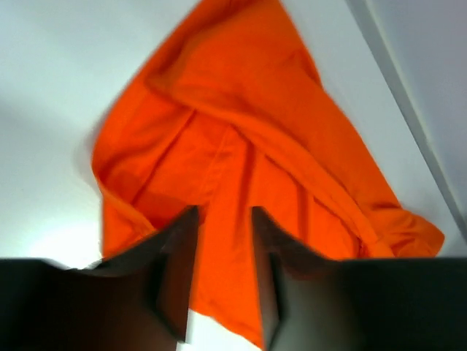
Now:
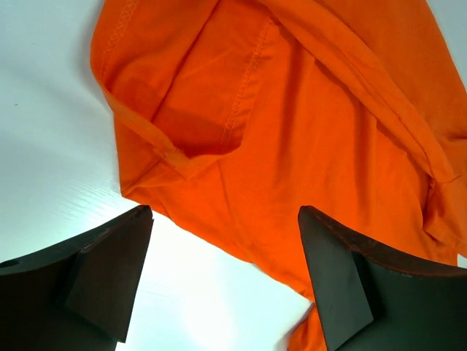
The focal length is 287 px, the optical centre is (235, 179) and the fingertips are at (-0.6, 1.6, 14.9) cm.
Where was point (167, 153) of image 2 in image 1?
[144, 228]
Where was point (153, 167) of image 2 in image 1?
[132, 238]
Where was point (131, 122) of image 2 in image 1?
[118, 206]
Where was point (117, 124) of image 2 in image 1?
[105, 207]
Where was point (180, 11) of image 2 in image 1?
[162, 123]
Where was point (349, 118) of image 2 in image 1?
[292, 195]
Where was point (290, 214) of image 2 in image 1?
[245, 273]
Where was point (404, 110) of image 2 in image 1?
[334, 191]
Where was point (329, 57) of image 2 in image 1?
[275, 154]
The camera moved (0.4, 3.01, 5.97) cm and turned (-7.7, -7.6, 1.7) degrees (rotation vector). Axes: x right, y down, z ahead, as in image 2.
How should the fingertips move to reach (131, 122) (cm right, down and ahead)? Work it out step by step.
Same point in image 1: (118, 206)
Lens distortion: small
Corrected for the turn = (118, 206) rotated by (7.7, 7.6, -1.7) degrees = (161, 170)
Shift in y = 170 - 122 = 48 px
Pixels from centre = 170 - 179 = -9 px
Depth = (focal length * move down - pixels from centre * move ahead) / shift = (287 * 3.01 - (-9) * 5.97) / 48 = (863.87 - (-53.73)) / 48 = 917.6 / 48 = 19.1 cm
Right of the camera = (x - centre x) * depth / focal length = (131 - 235) * 19.1 / 287 = -6.9 cm
Down from the camera = (y - centre y) * depth / focal length = (122 - 179) * 19.1 / 287 = -3.8 cm
From the fingertips = (right, down, depth) - fingertips = (-6.9, -3.8, 19.1) - (-0.6, 1.6, 14.9) = (-6.3, -5.4, 4.2) cm
Between the fingers? no
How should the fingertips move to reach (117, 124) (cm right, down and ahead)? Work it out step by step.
Same point in image 1: (105, 207)
Lens distortion: small
Corrected for the turn = (105, 207) rotated by (7.7, 7.6, -1.7) degrees = (149, 171)
Shift in y = 171 - 124 = 47 px
Pixels from centre = 171 - 179 = -8 px
Depth = (focal length * move down - pixels from centre * move ahead) / shift = (287 * 3.01 - (-8) * 5.97) / 47 = (863.87 - (-47.76)) / 47 = 911.63 / 47 = 19.4 cm
Right of the camera = (x - centre x) * depth / focal length = (117 - 235) * 19.4 / 287 = -8.0 cm
Down from the camera = (y - centre y) * depth / focal length = (124 - 179) * 19.4 / 287 = -3.7 cm
From the fingertips = (right, down, depth) - fingertips = (-8.0, -3.7, 19.4) - (-0.6, 1.6, 14.9) = (-7.4, -5.3, 4.5) cm
Between the fingers? no
